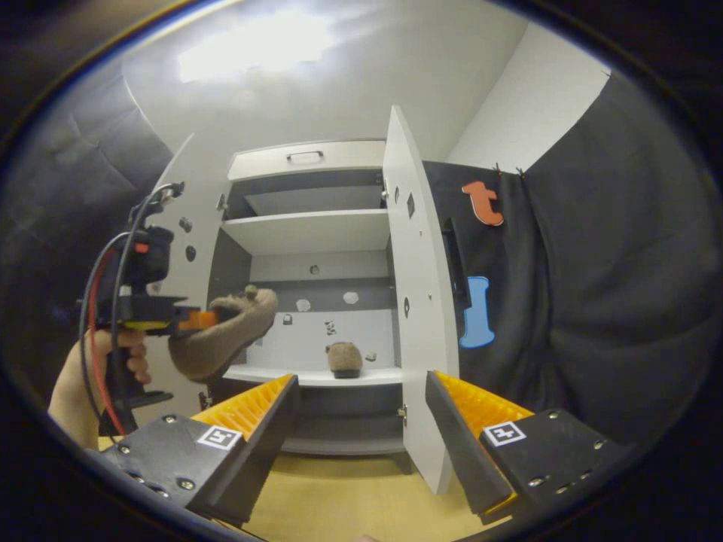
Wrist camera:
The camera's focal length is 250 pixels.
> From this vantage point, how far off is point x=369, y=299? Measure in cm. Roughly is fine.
80
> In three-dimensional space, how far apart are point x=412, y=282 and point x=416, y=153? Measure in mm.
240
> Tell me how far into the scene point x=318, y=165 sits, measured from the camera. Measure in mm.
648
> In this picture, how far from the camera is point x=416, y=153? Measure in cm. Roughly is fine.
34
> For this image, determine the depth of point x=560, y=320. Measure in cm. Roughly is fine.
78
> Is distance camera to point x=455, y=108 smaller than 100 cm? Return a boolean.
false
